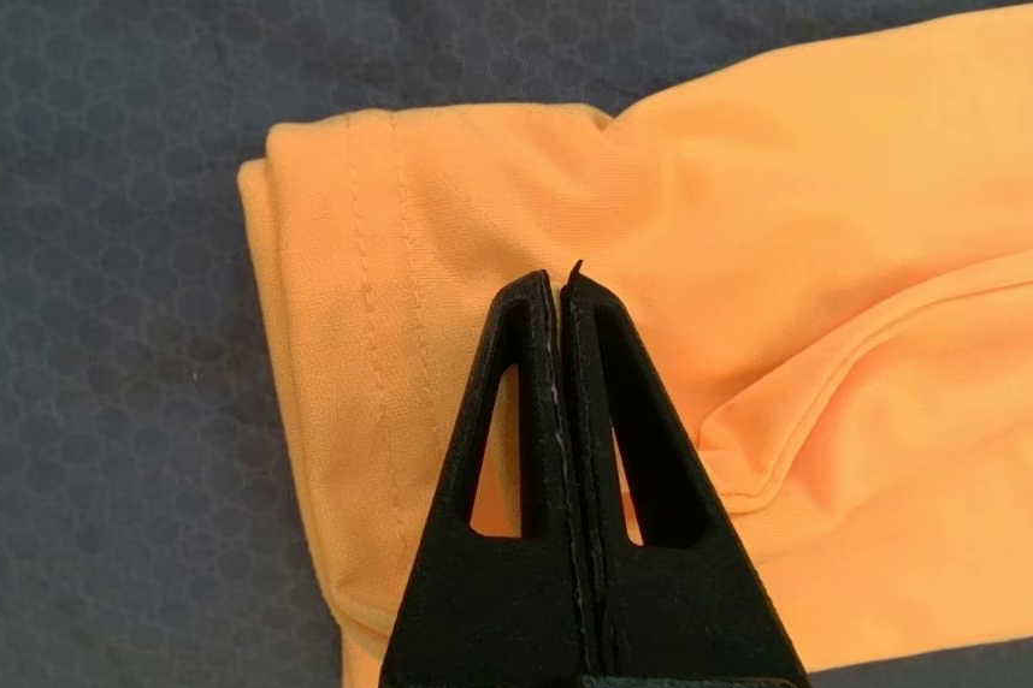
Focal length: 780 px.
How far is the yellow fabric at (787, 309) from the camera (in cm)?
16.3
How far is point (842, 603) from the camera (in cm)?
16.4
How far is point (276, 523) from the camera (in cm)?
15.9
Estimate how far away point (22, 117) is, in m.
0.148
